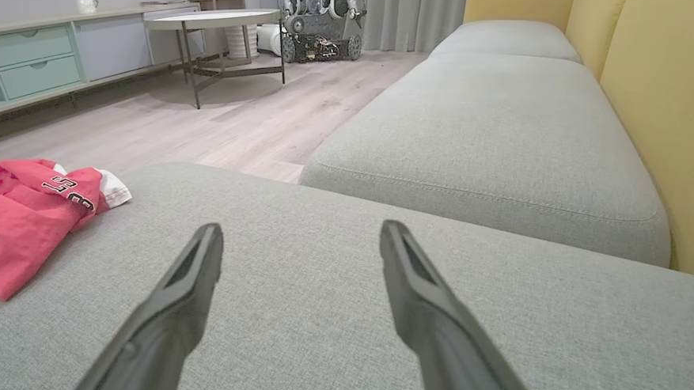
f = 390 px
the point at (x=121, y=13) range from camera ... 2.16 m.
the point at (x=171, y=225) range from camera ... 0.43 m.
the point at (x=83, y=102) range from camera ... 2.35 m.
the point at (x=58, y=51) range from camera ... 1.87 m.
the point at (x=442, y=377) range from camera ... 0.07 m.
the point at (x=250, y=97) range from camera ... 2.35 m.
